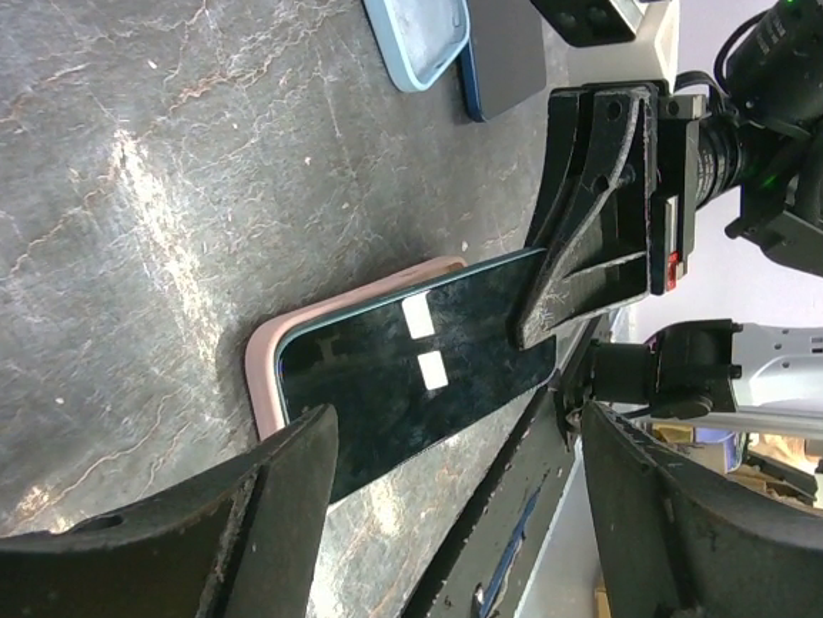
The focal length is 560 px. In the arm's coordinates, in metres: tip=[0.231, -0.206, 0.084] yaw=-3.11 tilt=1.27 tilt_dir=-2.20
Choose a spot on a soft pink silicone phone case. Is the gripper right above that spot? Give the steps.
Soft pink silicone phone case: pixel (267, 336)
Spot straight below the gripper: (259, 400)
Gap right in the image ~ 0.004 m
Gap up in the image ~ 0.022 m
Image right, in the arm's axes = (cos(yaw), sin(yaw)) = (cos(-3.11), sin(-3.11)) = (-1.000, -0.032)
Image up, in the arm's axes = (-sin(yaw), cos(yaw)) = (0.032, -1.000)
Move = gap right * image right + gap up * image up = 0.004 * (-1.000, -0.032) + 0.022 * (0.032, -1.000) = (-0.003, -0.022) m
New position = tip + move = (0.231, -0.206) + (-0.003, -0.022) = (0.228, -0.228) m
Length of the move = sqrt((-0.003)**2 + (-0.022)**2) = 0.022 m
Lined up (within 0.02 m)? 0.022 >= 0.02, so no
